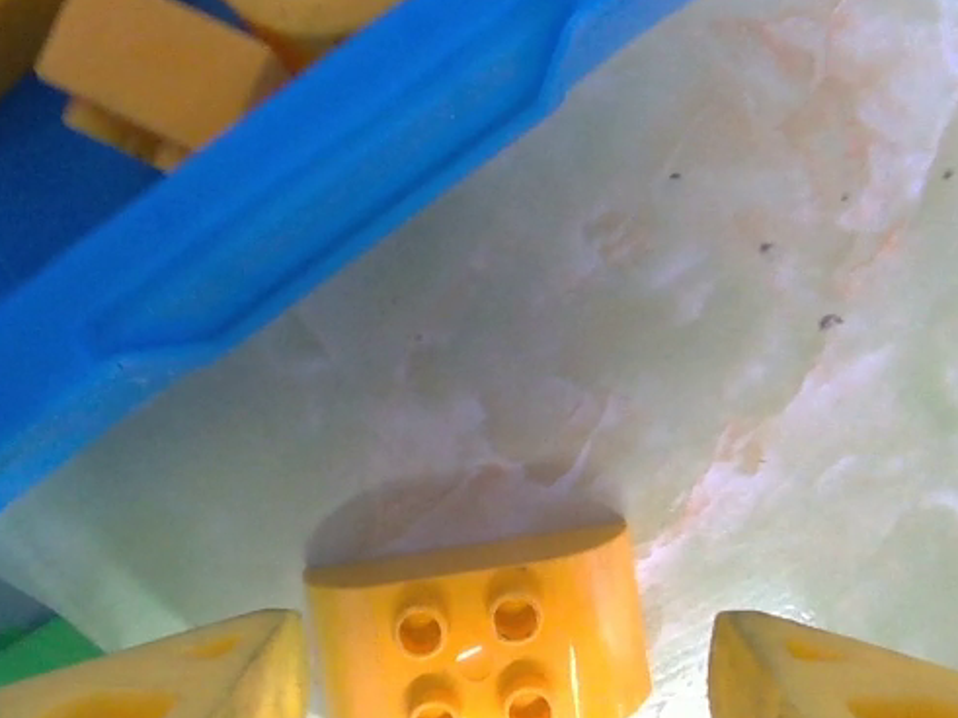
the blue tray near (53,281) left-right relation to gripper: Left
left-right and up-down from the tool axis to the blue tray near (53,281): Left: 56 mm, then up: 35 mm
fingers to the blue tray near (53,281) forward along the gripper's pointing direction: 17 mm
